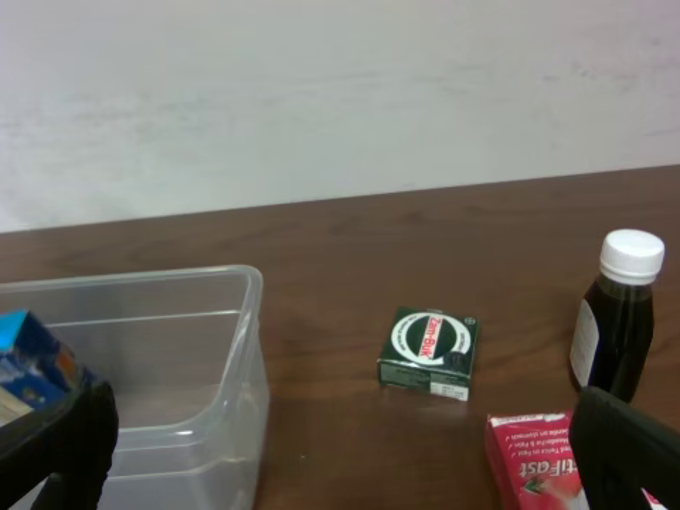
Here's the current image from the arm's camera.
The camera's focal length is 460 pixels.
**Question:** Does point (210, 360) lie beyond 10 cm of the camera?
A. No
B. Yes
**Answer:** B. Yes

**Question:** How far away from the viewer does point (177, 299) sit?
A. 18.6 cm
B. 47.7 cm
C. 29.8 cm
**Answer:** C. 29.8 cm

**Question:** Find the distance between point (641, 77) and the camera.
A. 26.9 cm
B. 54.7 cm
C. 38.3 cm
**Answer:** B. 54.7 cm

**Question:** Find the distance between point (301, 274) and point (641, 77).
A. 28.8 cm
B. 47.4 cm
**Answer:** B. 47.4 cm

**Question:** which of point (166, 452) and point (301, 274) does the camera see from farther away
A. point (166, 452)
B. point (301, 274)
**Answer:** B. point (301, 274)

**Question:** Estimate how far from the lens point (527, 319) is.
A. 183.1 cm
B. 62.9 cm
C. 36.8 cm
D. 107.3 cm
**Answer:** C. 36.8 cm

